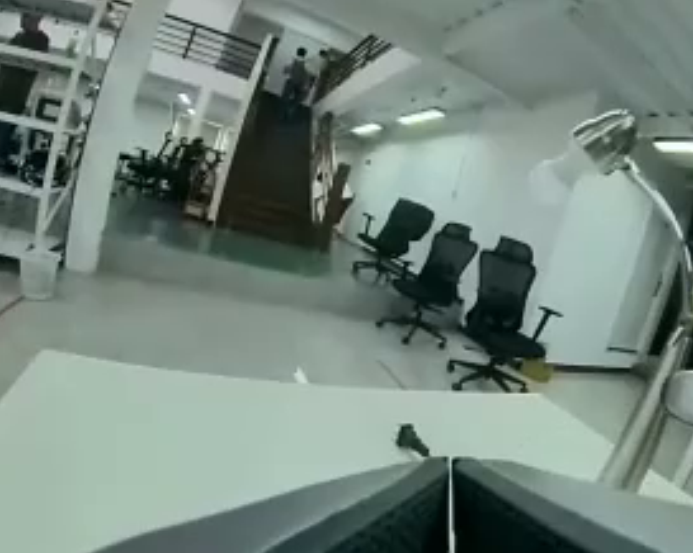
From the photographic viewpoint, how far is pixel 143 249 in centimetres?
317.8

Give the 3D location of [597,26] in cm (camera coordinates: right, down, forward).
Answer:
(166.4, -180.7, 200.5)

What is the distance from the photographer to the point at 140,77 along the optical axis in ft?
8.63

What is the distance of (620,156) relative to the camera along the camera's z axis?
28.7cm

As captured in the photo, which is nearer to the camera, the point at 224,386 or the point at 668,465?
the point at 224,386

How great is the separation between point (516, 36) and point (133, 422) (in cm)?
344.2

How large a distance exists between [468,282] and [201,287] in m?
2.57

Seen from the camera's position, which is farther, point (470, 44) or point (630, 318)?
point (630, 318)

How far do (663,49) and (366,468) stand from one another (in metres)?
3.20

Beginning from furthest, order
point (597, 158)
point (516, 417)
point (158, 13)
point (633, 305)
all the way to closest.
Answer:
point (633, 305) → point (158, 13) → point (516, 417) → point (597, 158)

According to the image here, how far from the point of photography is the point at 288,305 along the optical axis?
11.150 feet

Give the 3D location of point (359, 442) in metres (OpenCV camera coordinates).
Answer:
(0.009, 0.185, 0.410)

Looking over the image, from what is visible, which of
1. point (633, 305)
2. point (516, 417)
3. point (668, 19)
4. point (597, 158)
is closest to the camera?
point (597, 158)

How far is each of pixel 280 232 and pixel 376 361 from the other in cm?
292.9

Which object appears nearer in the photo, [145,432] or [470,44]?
[145,432]

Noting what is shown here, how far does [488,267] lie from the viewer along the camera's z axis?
8.819 feet

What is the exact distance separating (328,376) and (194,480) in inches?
82.38

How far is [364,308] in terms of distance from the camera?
370.1 cm

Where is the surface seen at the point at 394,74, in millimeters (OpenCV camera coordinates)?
(462, -2264, 3975)

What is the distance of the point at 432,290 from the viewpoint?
10.942ft

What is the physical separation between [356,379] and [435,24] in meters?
3.03

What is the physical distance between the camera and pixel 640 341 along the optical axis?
3.70m

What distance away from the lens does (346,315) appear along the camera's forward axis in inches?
138.69
